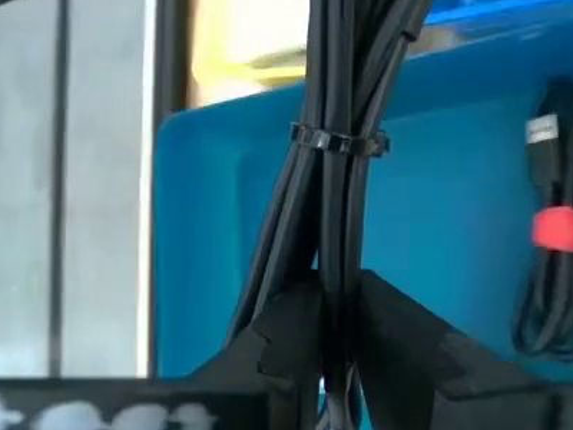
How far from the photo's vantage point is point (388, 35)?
0.082 meters

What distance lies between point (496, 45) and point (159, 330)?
22.3 cm

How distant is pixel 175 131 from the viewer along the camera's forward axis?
27.4cm

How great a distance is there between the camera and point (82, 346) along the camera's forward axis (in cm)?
165.4

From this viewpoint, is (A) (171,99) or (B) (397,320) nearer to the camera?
(B) (397,320)

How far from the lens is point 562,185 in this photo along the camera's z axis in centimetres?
20.6

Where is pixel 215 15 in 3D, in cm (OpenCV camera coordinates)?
(-4.3, -12.1, 28.1)

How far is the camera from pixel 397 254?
26.5 centimetres

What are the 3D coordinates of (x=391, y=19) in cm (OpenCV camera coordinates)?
(1.9, -3.5, 8.1)

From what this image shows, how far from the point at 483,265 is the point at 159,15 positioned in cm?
29.0

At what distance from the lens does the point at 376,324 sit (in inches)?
3.16

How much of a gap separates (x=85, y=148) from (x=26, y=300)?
25.76 inches

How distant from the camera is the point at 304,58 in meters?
0.238

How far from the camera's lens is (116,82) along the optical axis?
5.341 ft

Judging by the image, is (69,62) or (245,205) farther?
(69,62)

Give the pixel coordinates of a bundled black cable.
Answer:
[337,106]

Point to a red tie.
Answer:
(570, 228)

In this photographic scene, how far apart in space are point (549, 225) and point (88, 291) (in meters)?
1.680

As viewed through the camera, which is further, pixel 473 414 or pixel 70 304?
pixel 70 304
